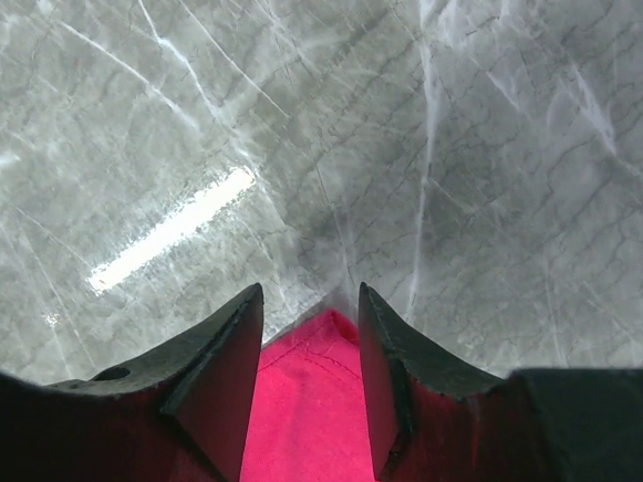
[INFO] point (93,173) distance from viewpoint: 0.163 m.
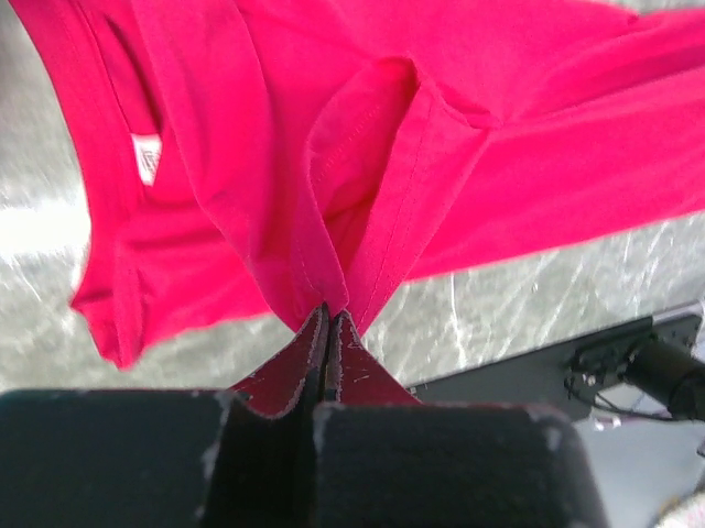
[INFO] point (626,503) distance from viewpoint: 0.674 m.
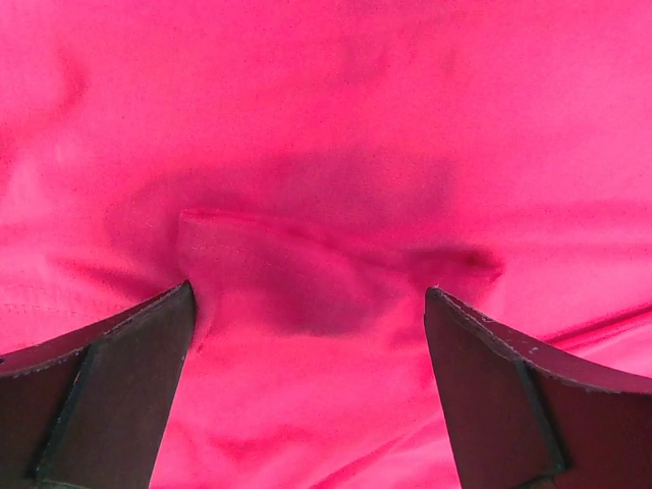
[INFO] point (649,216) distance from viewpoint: 0.193 m.
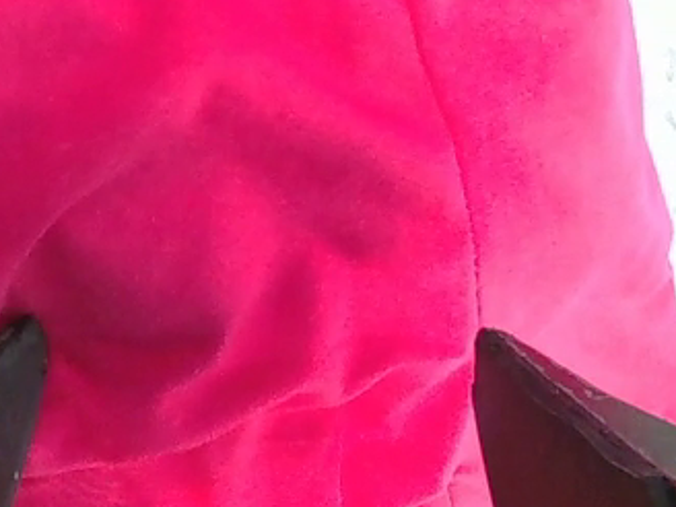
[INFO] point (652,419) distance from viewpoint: 0.104 m.
